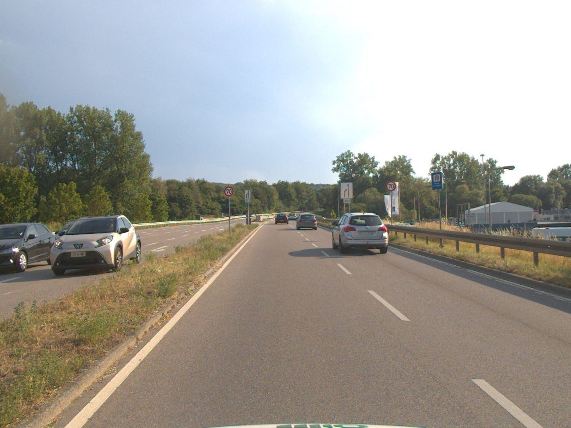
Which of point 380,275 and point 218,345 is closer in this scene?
point 218,345

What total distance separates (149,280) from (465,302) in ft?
19.6

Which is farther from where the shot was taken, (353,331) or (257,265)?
(257,265)

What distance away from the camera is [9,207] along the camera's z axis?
70050 millimetres

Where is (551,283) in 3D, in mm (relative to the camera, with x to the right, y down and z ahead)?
(5273, 1323, 11392)

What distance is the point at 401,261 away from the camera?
17.9 m

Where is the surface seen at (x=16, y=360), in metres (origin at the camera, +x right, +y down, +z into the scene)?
(-2.57, 1.33, 5.55)

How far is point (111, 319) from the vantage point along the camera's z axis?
22.4 ft

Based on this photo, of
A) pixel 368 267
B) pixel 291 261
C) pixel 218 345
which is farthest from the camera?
pixel 291 261

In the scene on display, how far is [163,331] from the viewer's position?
7.50 meters

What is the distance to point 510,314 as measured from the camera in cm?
874

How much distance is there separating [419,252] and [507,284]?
31.0ft

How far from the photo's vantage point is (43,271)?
1767 centimetres

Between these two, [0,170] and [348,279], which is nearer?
[348,279]

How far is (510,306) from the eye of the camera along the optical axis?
935cm

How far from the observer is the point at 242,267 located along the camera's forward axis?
53.4 feet

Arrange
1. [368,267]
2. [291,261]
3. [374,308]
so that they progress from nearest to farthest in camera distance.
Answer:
[374,308], [368,267], [291,261]

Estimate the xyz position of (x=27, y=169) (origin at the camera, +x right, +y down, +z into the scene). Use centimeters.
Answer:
(-3174, -517, 7114)

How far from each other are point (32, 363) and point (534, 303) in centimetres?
790

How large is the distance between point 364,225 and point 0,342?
15593 millimetres

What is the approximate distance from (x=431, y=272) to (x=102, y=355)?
10.6 m

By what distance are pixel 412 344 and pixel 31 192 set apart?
70975 mm

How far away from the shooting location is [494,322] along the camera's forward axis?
8.03 m
